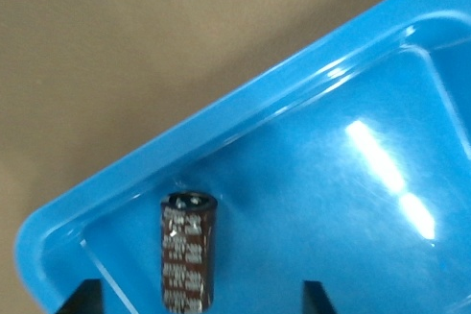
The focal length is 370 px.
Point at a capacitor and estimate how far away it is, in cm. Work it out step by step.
Location: (189, 253)
Edges: (161, 253), (212, 253)
Size in pixels = 212 - 161 = 51 px
True size: about 2.6 cm
Distance = focal length * true size / size in pixels = 370 * 2.6 / 51 = 18.9 cm
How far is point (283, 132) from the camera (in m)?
0.192
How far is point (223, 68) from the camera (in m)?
0.188
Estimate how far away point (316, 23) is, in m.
0.178
